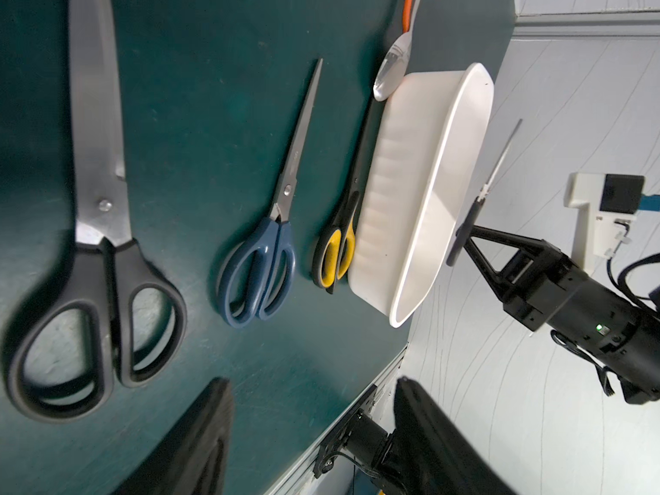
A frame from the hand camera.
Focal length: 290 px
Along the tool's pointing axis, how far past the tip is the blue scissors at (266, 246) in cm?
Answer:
9.8
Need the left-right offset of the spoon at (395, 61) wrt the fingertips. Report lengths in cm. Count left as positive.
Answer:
-6.4
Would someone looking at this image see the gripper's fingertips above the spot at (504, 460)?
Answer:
yes
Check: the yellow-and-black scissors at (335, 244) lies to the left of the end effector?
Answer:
no
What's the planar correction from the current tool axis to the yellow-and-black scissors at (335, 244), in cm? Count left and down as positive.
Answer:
[-1.7, 3.7]
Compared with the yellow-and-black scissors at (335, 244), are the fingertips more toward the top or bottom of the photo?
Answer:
bottom
